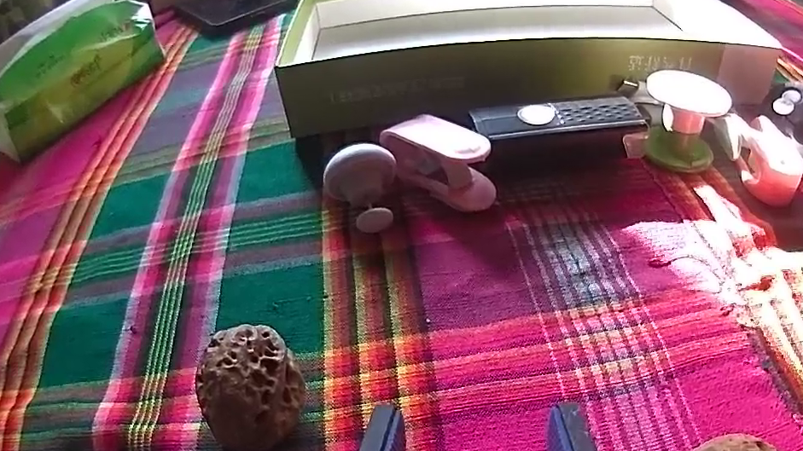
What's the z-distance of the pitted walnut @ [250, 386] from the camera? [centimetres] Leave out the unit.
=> 11.1
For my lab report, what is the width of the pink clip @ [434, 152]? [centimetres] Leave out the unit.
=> 2.6
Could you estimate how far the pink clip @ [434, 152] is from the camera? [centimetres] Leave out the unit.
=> 17.1
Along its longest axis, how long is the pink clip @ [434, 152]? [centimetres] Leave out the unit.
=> 4.4
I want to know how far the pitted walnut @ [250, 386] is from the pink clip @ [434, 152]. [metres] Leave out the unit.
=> 0.098
